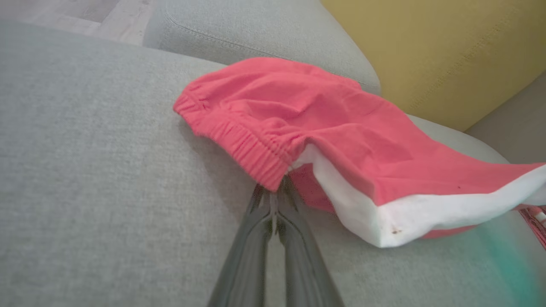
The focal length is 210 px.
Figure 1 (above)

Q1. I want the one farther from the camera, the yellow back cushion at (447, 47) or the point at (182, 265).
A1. The yellow back cushion at (447, 47).

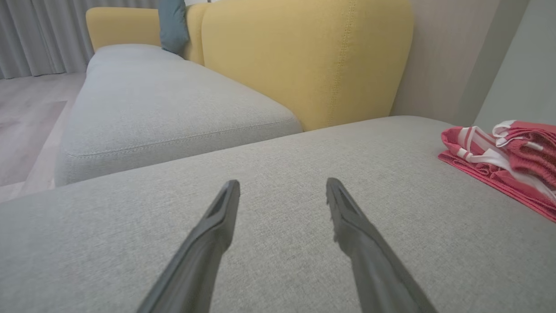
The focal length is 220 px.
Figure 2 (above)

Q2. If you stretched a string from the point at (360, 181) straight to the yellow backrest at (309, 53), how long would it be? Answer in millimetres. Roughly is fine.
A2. ~469mm.

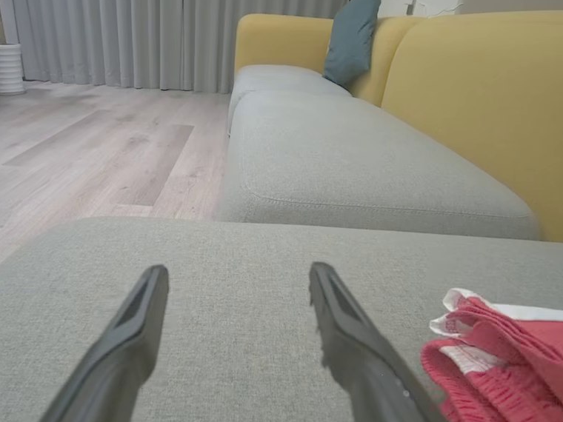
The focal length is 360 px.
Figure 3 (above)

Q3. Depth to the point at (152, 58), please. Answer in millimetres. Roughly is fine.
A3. ~3433mm.

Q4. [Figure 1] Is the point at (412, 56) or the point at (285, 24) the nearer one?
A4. The point at (285, 24).

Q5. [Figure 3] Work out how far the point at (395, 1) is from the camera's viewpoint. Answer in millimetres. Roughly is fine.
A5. ~2433mm.

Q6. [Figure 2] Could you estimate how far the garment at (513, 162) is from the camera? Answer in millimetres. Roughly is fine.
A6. ~264mm.

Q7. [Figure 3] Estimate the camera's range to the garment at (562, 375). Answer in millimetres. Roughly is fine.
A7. ~167mm.

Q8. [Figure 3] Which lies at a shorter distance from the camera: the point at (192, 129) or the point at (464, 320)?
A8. The point at (464, 320).

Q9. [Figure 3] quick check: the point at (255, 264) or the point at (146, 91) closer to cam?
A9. The point at (255, 264).

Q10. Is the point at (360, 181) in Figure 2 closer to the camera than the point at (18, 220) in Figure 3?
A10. Yes.

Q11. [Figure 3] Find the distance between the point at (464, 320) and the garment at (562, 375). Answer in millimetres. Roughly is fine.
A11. ~63mm.

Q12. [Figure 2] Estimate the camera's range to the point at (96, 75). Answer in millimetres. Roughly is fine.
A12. ~859mm.

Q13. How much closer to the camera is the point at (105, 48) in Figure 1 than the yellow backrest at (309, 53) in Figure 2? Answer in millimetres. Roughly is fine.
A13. 424mm.

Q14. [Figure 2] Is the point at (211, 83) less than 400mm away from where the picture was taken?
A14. No.

